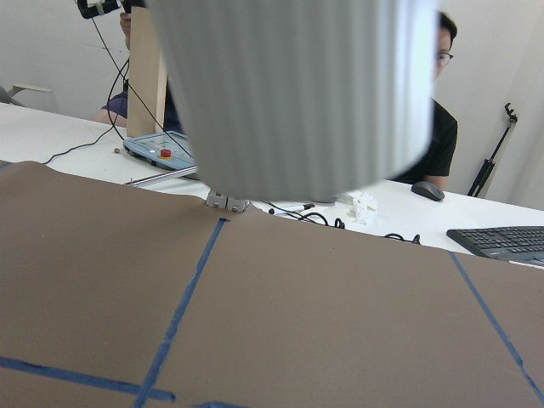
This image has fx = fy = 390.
distance camera the surface at (393,271)
Reply in plain English.
=> As far as I can tell, the surface at (393,271) is 60 cm from the camera.
distance camera the surface at (468,311)
Reply in plain English.
=> As far as I can tell, the surface at (468,311) is 54 cm from the camera.
distance camera the surface at (308,339)
Reply in plain English.
=> As far as I can tell, the surface at (308,339) is 43 cm from the camera.
distance camera the surface at (75,181)
Reply in plain English.
=> As far as I can tell, the surface at (75,181) is 68 cm from the camera.
distance camera the surface at (369,208)
Reply in plain English.
=> As far as I can tell, the surface at (369,208) is 109 cm from the camera.
distance camera the surface at (484,263)
Reply in plain English.
=> As far as I can tell, the surface at (484,263) is 68 cm from the camera.
Find out if the surface at (114,324) is farther than 20 cm from the camera
(Y/N)
=> Y.
